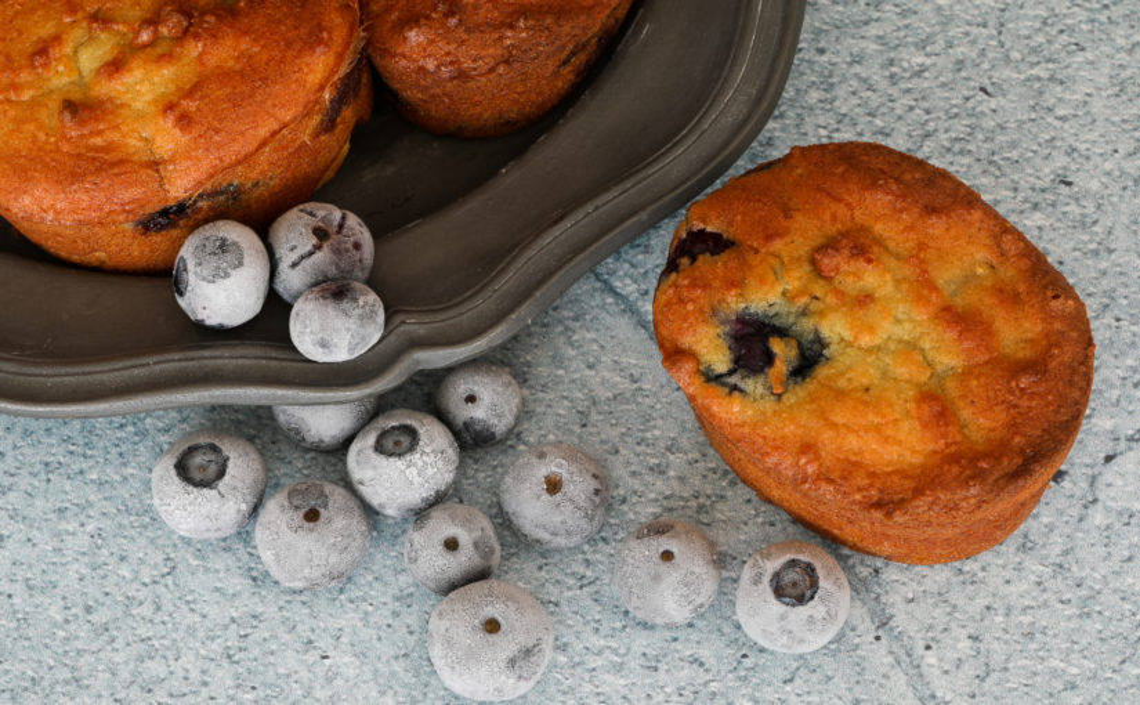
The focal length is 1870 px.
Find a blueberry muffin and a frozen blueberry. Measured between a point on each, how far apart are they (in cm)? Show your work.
Blueberry muffin: at (874, 350), depth ~ 25.4 cm
Frozen blueberry: at (311, 534), depth ~ 26.7 cm
Gap across the image ~ 8.3 cm
Depth gap = 26.7 - 25.4 = 1.3 cm
Distance = sqrt(gap across the image**2 + depth gap**2) = sqrt(8.3**2 + 1.3**2) = 8.4 cm
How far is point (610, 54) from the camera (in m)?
0.282
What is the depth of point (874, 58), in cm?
29.5
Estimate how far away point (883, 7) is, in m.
0.297
